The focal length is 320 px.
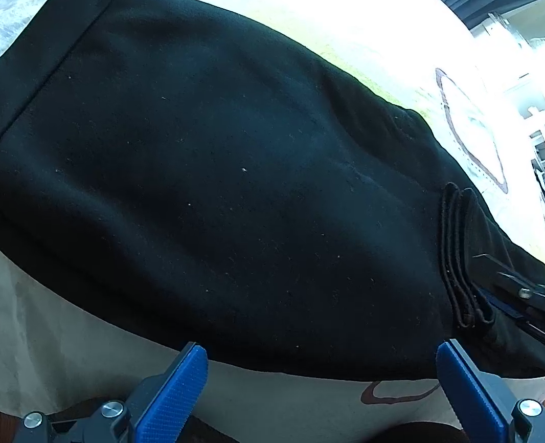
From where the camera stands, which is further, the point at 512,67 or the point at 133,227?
the point at 512,67

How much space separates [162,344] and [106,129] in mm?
89

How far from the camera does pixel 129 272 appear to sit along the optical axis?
0.333ft

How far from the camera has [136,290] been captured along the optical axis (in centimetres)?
10.3

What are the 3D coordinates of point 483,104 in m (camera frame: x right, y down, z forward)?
(0.474, -0.295, 0.583)

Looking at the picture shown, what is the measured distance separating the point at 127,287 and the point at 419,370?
0.17m

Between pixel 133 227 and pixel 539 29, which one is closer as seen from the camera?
pixel 133 227

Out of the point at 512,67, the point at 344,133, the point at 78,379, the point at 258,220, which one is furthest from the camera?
the point at 512,67

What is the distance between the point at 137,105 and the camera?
0.409 feet

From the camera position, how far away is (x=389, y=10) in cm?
45.2

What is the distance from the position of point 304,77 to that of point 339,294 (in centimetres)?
13.2

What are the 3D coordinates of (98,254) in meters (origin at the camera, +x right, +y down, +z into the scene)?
(-0.062, 0.010, 0.099)

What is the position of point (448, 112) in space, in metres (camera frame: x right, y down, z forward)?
(0.242, -0.165, 0.382)

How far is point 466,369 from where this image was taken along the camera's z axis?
77 millimetres

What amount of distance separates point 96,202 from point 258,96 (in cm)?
9.7

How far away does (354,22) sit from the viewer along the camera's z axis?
0.33m

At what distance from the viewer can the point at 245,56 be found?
0.530 feet

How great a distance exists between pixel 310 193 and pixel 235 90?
66mm

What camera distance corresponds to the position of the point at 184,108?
135 millimetres

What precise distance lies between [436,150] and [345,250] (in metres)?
0.17

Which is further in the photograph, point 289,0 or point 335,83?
point 289,0

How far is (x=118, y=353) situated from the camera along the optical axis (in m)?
0.10

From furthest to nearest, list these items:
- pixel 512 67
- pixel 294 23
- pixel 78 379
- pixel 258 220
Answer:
pixel 512 67 > pixel 294 23 > pixel 258 220 > pixel 78 379
